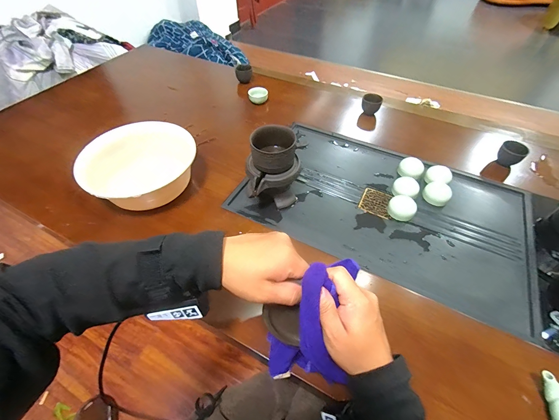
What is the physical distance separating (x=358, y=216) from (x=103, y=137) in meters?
0.57

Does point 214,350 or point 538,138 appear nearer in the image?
point 214,350

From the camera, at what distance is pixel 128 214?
55.9 cm

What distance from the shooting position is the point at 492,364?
40.5 cm

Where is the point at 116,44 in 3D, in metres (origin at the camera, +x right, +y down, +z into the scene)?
(-0.805, -0.817, 1.344)

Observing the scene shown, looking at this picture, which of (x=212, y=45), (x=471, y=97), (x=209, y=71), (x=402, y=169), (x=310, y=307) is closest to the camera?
(x=310, y=307)

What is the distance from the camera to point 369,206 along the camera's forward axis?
0.61 metres

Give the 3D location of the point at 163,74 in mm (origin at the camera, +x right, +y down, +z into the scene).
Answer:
(-395, -459, 927)

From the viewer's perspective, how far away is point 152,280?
27.5cm

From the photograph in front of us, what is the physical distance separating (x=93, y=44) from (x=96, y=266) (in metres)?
1.49

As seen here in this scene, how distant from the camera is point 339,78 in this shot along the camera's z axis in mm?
2320

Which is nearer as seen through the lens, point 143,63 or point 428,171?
point 428,171

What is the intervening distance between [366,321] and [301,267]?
0.275ft

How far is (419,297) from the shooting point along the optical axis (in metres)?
0.46

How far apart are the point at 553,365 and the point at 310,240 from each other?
0.40 metres

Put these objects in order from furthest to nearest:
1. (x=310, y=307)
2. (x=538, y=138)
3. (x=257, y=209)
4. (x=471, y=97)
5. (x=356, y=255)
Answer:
(x=471, y=97) → (x=538, y=138) → (x=257, y=209) → (x=356, y=255) → (x=310, y=307)

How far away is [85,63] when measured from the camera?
123.8 centimetres

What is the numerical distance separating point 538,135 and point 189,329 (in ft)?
5.26

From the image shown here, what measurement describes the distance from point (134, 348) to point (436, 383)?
1004 millimetres

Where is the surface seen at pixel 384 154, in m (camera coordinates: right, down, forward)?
(0.280, -0.147, 0.722)

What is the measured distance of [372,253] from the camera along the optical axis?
527mm

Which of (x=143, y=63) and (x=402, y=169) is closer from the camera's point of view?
(x=402, y=169)

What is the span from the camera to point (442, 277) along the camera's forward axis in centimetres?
50.0
